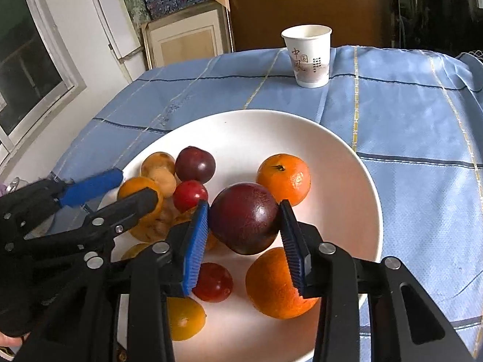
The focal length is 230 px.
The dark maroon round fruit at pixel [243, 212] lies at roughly 11 cm from the camera.
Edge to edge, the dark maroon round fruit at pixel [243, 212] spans 4 cm.
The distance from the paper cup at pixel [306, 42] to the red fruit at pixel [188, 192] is 24 cm.
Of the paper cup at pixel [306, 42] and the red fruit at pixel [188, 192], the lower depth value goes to the red fruit.
